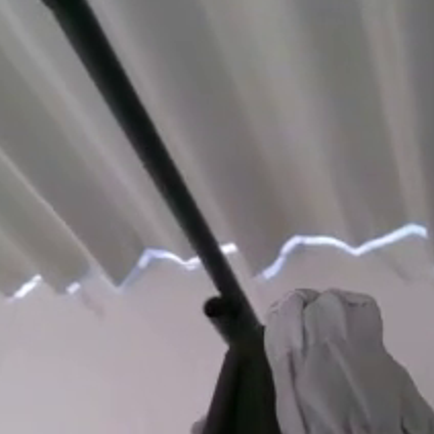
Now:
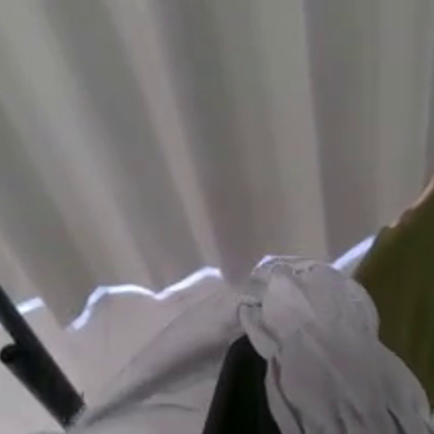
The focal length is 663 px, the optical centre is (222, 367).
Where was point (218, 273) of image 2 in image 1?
[423, 231]
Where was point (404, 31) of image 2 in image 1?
out of view
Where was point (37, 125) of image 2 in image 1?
[251, 64]
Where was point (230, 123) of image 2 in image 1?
out of view
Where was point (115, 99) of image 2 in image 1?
[336, 35]
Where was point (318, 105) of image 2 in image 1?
out of view
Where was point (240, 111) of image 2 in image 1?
out of view
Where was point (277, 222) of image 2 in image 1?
out of view
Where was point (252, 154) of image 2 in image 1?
out of view
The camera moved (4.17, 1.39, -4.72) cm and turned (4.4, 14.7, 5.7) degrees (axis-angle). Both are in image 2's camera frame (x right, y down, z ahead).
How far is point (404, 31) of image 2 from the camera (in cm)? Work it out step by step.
Match in image 1: out of view, so can't triangulate
Depth by eye: about 105.8 cm
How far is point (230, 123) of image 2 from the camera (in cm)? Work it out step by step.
Match in image 1: out of view, so can't triangulate
Depth by eye: about 120.3 cm
